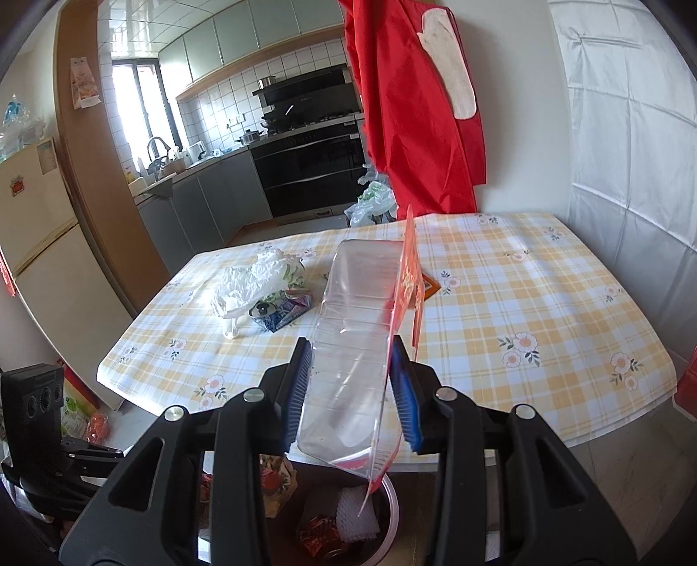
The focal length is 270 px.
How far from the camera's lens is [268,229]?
7.530ft

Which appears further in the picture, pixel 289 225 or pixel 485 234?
pixel 289 225

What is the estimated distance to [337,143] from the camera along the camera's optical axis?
1875 mm

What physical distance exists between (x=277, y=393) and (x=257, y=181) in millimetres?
2329

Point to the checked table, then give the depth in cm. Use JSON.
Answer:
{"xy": [523, 296], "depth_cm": 38.5}

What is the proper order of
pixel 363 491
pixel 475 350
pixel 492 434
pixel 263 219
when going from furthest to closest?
pixel 263 219 > pixel 363 491 > pixel 475 350 > pixel 492 434

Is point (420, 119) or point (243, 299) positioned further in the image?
point (420, 119)

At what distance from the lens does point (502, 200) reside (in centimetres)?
62.1

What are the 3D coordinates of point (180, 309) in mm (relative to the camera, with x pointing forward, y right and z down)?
(591, -434, 79)

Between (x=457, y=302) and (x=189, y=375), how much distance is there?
0.487 metres

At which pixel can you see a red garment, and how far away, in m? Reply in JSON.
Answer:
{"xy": [414, 109], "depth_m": 0.519}

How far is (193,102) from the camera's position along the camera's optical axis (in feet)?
7.048

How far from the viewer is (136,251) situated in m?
1.102

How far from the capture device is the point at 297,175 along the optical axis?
81.36 inches

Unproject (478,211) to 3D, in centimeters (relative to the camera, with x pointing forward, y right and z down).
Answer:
(65.0, 34.7, -18.3)

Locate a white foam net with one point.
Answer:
[355,514]

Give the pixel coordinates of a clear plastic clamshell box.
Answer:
[362,296]

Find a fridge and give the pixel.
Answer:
(39,244)

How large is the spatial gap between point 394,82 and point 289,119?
6.078 feet

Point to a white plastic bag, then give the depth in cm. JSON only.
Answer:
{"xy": [253, 279], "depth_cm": 42.7}

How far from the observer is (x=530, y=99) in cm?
44.1

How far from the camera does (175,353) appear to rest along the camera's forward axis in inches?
18.05

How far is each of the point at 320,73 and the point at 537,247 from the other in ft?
7.661
